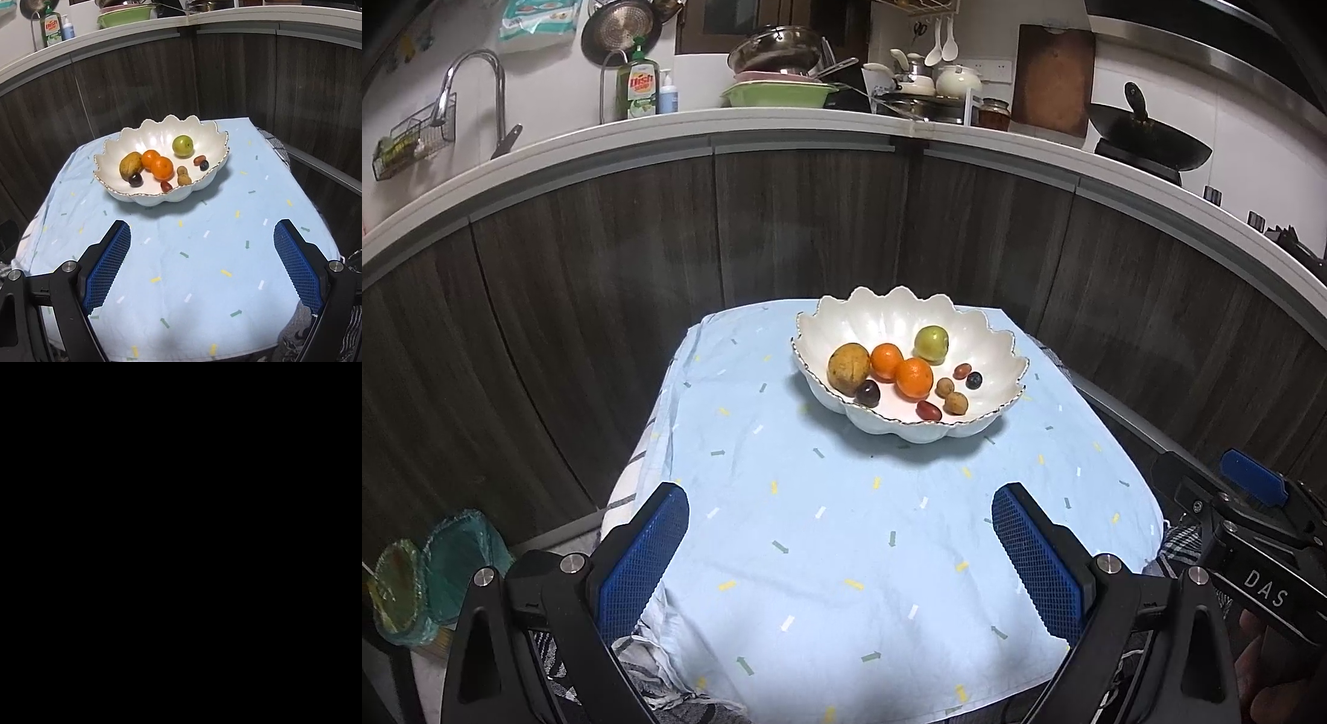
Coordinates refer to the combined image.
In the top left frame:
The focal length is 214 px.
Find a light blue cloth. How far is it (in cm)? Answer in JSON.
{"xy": [199, 254], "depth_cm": 29.6}
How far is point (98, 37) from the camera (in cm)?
50.9
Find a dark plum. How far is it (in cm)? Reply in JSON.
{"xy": [135, 180], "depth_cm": 41.4}
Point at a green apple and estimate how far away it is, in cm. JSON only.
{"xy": [182, 145], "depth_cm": 47.0}
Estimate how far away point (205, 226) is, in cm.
33.9
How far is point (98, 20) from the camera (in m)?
0.765
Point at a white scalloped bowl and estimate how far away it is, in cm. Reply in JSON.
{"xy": [115, 147], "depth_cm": 48.0}
